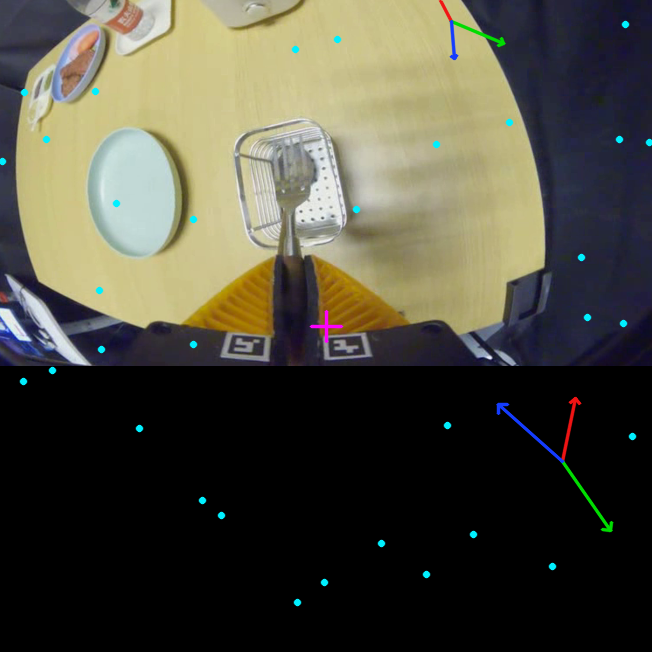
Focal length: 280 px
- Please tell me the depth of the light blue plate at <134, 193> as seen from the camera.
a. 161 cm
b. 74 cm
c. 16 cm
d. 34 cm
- d. 34 cm
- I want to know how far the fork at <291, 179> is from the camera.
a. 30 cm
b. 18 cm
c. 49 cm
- b. 18 cm
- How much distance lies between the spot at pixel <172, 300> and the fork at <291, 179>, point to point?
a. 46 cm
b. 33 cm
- b. 33 cm
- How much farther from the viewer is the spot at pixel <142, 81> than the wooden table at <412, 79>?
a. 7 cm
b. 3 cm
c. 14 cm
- a. 7 cm
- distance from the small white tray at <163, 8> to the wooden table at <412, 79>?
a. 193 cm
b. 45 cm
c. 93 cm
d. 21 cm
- b. 45 cm
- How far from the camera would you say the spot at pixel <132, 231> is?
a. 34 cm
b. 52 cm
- a. 34 cm
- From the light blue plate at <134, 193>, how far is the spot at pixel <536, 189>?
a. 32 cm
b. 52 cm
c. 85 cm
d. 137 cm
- b. 52 cm
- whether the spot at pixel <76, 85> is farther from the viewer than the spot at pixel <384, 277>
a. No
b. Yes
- b. Yes
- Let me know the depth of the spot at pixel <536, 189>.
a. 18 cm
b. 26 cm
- b. 26 cm
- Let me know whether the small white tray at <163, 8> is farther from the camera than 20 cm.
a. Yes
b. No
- a. Yes
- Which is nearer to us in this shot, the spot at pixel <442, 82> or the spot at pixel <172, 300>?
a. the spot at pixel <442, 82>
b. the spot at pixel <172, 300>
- a. the spot at pixel <442, 82>
